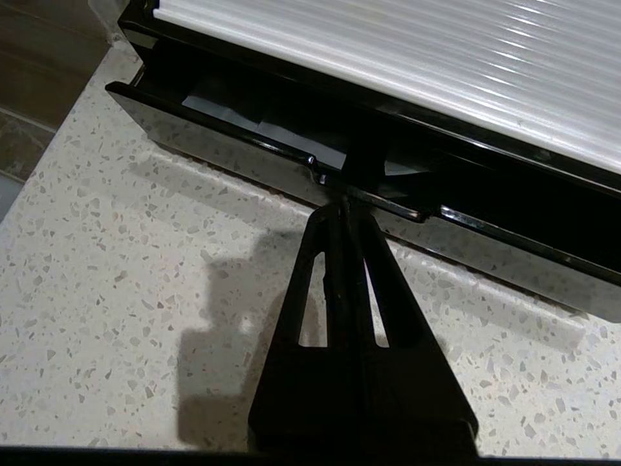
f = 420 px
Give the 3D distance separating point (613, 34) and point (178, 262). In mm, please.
188 mm.
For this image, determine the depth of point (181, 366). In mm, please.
183 mm.
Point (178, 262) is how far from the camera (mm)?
195 mm.
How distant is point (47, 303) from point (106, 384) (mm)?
48 mm.
